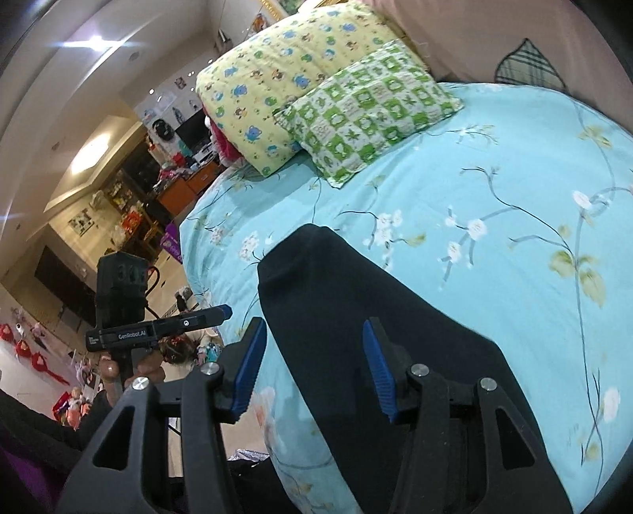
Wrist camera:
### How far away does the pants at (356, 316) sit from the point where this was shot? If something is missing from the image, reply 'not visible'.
0.250 m

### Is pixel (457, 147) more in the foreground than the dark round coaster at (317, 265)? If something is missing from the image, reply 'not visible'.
not visible

